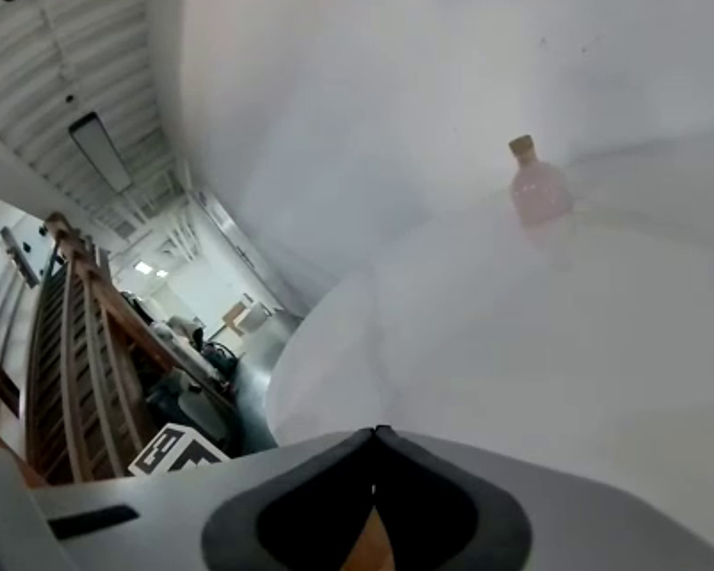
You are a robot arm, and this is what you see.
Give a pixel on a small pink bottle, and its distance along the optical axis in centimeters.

(535, 187), 29.1 cm

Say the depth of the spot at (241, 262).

About 341.7 cm

